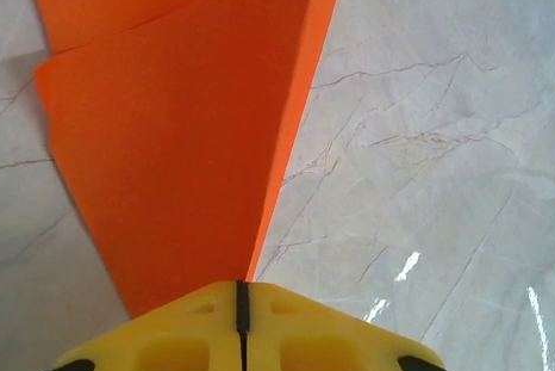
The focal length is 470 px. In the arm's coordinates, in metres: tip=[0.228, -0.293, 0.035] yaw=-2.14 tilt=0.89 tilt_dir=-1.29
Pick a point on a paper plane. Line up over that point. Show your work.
Paper plane: pixel (175, 84)
Where the gripper would land: (190, 296)
Error right in the image ≈ -0.011 m
Error up in the image ≈ 0.047 m
Image right, in the arm's axes = (cos(yaw), sin(yaw)) = (cos(-2.14), sin(-2.14)) = (-0.539, -0.842)
Image up, in the arm's axes = (-sin(yaw), cos(yaw)) = (0.842, -0.539)
Move = error right · image right + error up · image up = -0.011 · (-0.539, -0.842) + 0.047 · (0.842, -0.539) = (0.046, -0.016) m
New position = tip + move = (0.228, -0.293) + (0.046, -0.016) = (0.274, -0.309) m
Distance to move = √(0.046² + (-0.016)²) = 0.049 m
Lined up before the move (within 0.02 m)? 0.049 ≥ 0.02, so no
